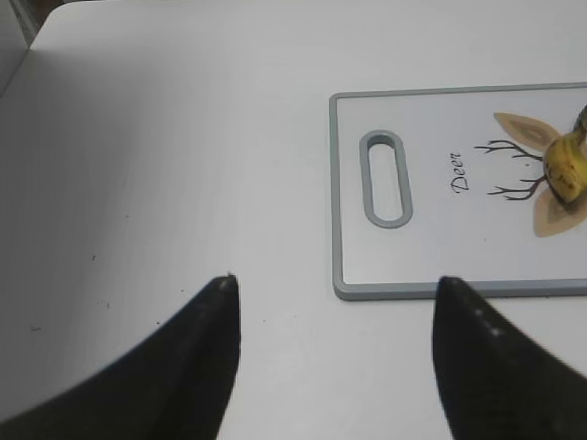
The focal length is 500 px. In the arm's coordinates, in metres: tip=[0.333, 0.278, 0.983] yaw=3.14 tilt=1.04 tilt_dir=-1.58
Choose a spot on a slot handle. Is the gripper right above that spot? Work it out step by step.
Slot handle: at (385, 177)
Spot straight below the gripper: below the picture
Error right in the picture ≈ 0.052 m
Error up in the picture ≈ 0.232 m
Picture right, in the arm's axes = (cos(yaw), sin(yaw)) = (cos(3.14), sin(3.14)) = (-1.000, 0.002)
Picture up, in the arm's axes = (-sin(yaw), cos(yaw)) = (-0.002, -1.000)
Move = error right · picture right + error up · picture up = 0.052 · (-1.000, 0.002) + 0.232 · (-0.002, -1.000) = (-0.052, -0.232) m
Goal = tip + move = (0.333, 0.278) + (-0.052, -0.232) = (0.281, 0.046) m
Length of the move = √((-0.052)² + (-0.232)²) = 0.238 m
Lined up (within 0.02 m)? 0.238 ≥ 0.02, so no
